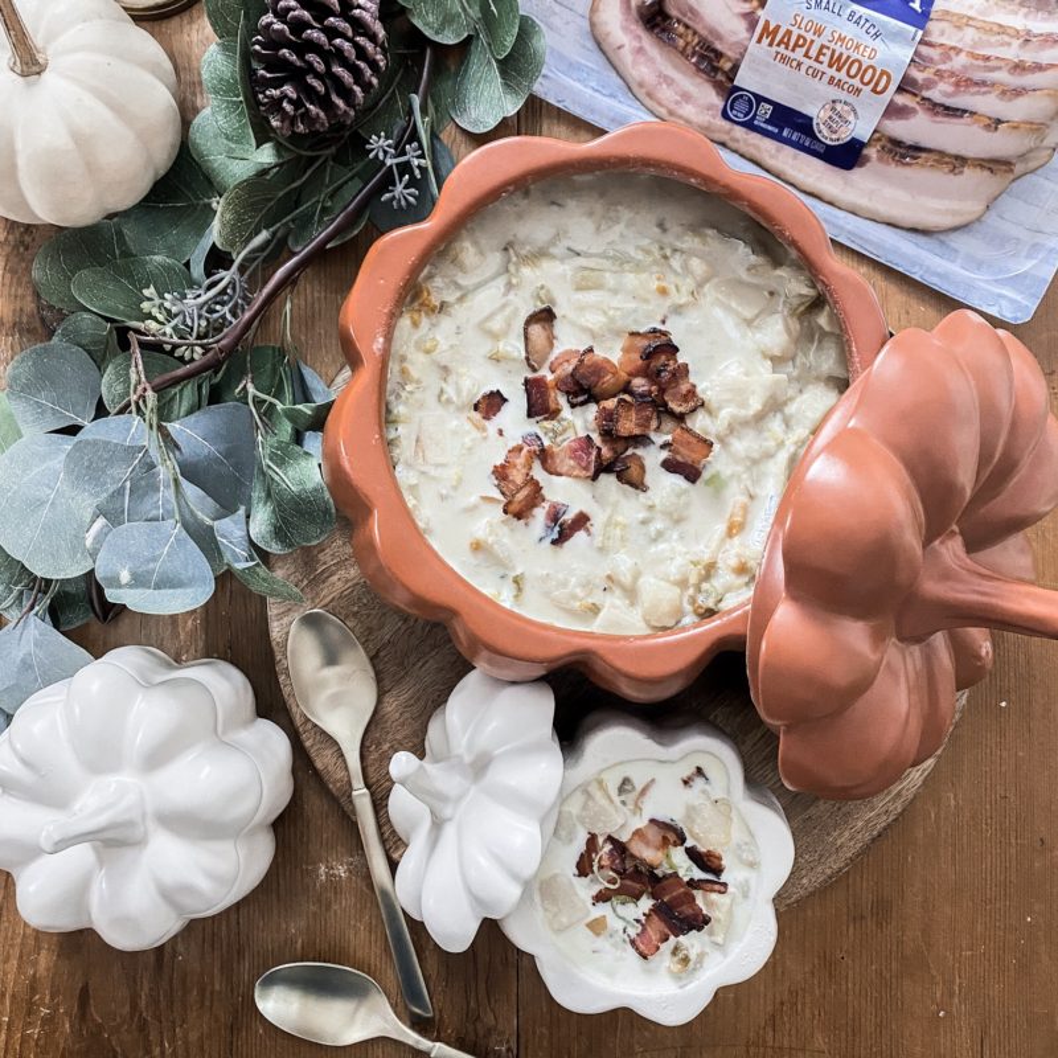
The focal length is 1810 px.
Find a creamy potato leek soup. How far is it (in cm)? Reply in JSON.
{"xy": [609, 398], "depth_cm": 77.1}
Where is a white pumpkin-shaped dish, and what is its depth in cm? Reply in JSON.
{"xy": [653, 874], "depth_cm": 77.6}
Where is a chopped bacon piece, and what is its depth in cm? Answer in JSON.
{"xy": [538, 336], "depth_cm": 77.1}
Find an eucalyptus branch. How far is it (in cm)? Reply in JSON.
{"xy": [300, 255], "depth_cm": 78.9}
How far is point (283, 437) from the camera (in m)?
0.778
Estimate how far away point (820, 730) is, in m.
0.691
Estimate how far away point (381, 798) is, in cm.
81.1
